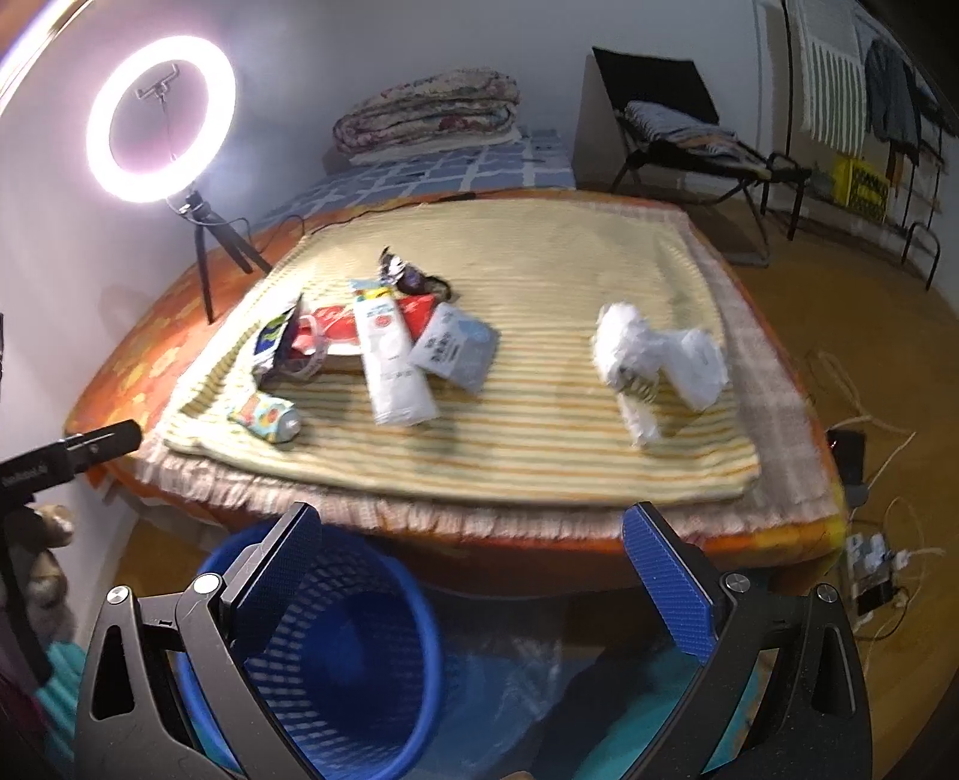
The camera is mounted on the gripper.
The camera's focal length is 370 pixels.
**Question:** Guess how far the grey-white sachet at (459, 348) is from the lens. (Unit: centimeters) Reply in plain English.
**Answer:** Maybe 28.0cm.

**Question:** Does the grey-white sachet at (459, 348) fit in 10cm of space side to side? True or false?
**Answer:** true

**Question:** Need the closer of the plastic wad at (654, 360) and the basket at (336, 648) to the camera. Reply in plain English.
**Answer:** The plastic wad sits closer.

